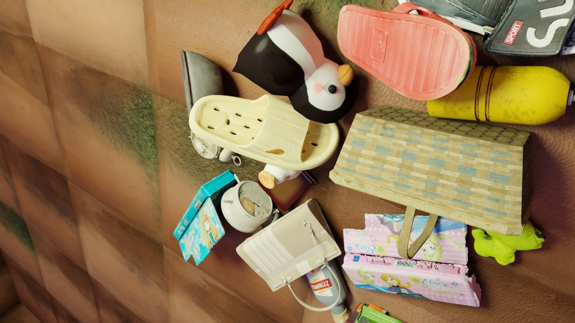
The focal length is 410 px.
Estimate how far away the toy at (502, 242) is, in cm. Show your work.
Endpoints: (474, 248), (544, 239)
True span ≈ 10.3 cm
Span in the image = √((544 - 474)² + (248 - 239)²) = 71 px
Distance from the camera = focal length × true span / span in the image = 410 × 10.3 / 71 = 59.5 cm
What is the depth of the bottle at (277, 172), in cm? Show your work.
Endpoints: (267, 150), (294, 178)
True span ≈ 6.9 cm
Span in the image = √((294 - 267)² + (178 - 150)²) = 39 px
Distance from the camera = focal length × true span / span in the image = 410 × 6.9 / 39 = 72.5 cm
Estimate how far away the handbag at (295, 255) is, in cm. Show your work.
Endpoints: (273, 222), (329, 309)
True span ≈ 20.3 cm
Span in the image = √((329 - 273)² + (309 - 222)²) = 103 px
Distance from the camera = focal length × true span / span in the image = 410 × 20.3 / 103 = 80.8 cm
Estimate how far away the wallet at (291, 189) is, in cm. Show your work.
Endpoints: (273, 202), (309, 171)
True span ≈ 9.4 cm
Span in the image = √((309 - 273)² + (202 - 171)²) = 48 px
Distance from the camera = focal length × true span / span in the image = 410 × 9.4 / 48 = 80.3 cm
